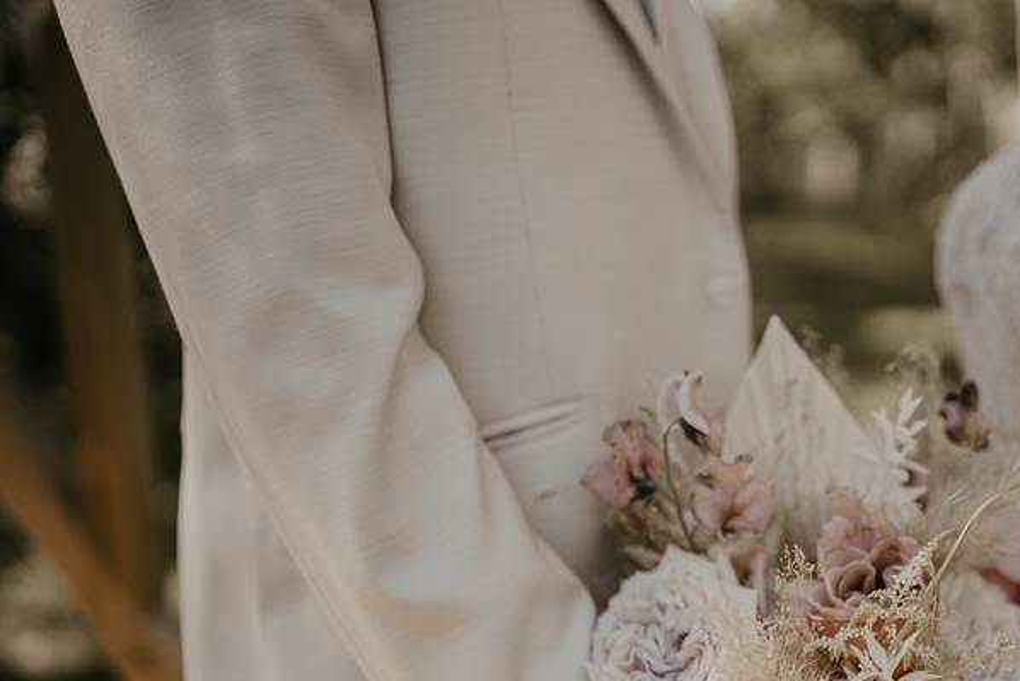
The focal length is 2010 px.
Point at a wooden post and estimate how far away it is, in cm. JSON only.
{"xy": [99, 326], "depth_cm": 175.2}
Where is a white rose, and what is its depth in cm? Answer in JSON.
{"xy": [674, 656], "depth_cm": 98.9}
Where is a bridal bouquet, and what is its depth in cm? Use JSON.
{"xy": [834, 593], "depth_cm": 96.3}
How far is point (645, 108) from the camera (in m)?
1.090
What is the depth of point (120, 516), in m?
1.801
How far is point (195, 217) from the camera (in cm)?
95.7
